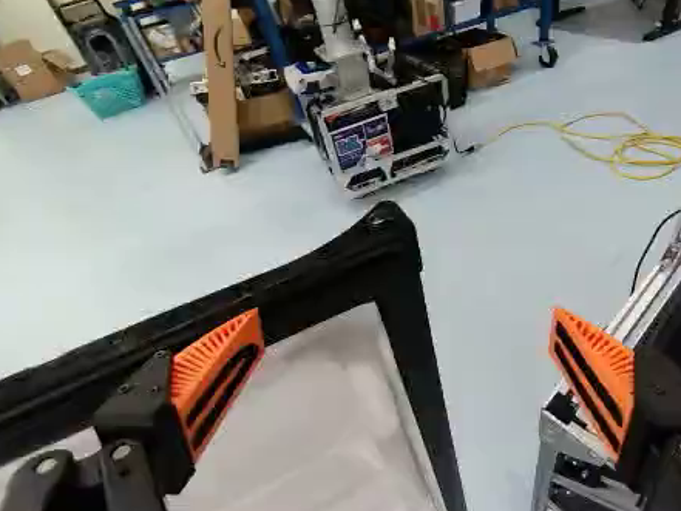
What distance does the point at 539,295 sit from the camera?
3.525 ft

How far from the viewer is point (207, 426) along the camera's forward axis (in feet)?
0.487

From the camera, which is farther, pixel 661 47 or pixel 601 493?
pixel 661 47

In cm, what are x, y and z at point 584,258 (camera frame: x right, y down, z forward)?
(81.5, 1.3, 112.2)

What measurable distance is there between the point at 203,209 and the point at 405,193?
1.067 m

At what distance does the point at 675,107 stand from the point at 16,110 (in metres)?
6.986

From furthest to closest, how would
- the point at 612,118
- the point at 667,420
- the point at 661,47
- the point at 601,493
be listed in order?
1. the point at 661,47
2. the point at 612,118
3. the point at 601,493
4. the point at 667,420

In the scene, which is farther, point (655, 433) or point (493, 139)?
point (493, 139)

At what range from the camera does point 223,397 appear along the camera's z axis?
160mm

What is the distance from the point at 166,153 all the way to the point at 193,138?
0.379 m

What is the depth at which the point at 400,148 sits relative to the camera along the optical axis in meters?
1.584

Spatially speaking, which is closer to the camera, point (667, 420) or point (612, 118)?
point (667, 420)

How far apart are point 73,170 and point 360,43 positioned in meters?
2.500

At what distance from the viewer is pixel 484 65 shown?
7.147ft

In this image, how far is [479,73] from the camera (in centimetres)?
220.9

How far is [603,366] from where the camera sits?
122 millimetres

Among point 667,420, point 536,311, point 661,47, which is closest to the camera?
point 667,420

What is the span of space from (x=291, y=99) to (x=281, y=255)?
113.2 centimetres

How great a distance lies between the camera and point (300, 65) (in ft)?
4.986

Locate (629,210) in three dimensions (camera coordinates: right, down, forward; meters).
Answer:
(1.072, -0.165, 1.210)

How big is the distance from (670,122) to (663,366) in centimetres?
213.4

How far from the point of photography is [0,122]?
491.2 cm

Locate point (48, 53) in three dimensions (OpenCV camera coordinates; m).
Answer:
(-4.186, -2.948, 5.865)
